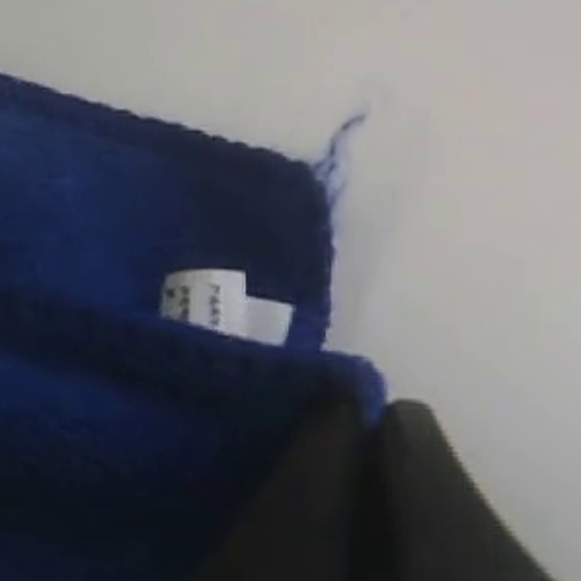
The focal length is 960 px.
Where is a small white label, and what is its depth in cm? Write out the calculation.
Location: (197, 297)
Opposite edges: (162, 303), (246, 303)
Span in the image = 246 − 162 = 84 px
Real span ≈ 1.3 cm
Depth = focal length × real span ÷ span in the image = 960 × 1.3 ÷ 84 = 14.9 cm
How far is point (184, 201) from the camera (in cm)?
15.6
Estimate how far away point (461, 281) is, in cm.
15.9
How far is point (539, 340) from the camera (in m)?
0.157
